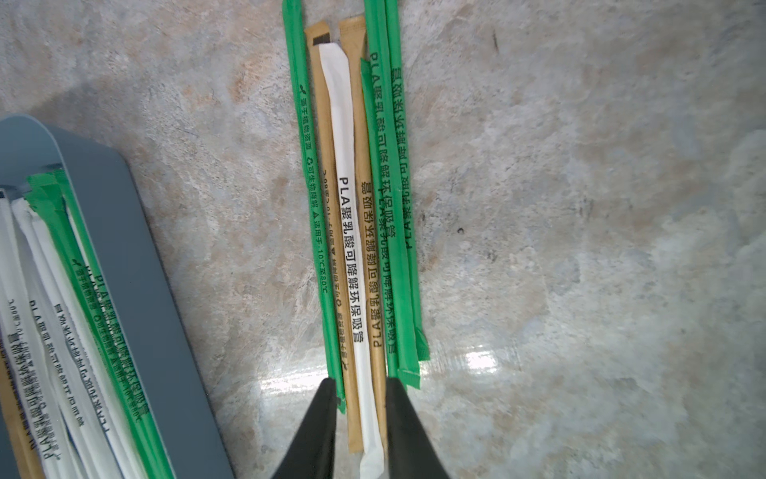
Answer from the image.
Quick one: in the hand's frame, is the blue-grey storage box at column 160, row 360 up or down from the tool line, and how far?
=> 4.1 cm down
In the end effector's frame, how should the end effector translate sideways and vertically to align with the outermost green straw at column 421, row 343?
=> 2.8 cm to the right / 3.3 cm down
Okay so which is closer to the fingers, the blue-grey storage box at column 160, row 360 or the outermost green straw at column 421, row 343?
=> the outermost green straw
